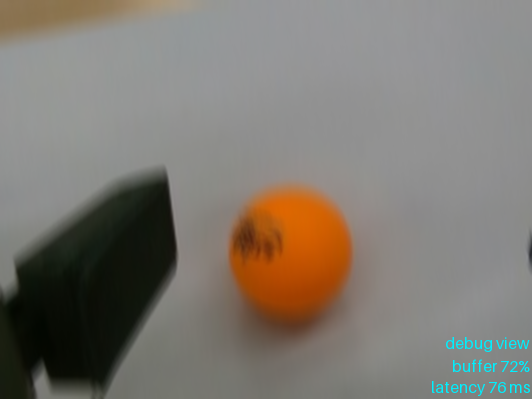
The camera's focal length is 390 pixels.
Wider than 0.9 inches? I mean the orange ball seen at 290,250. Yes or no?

yes

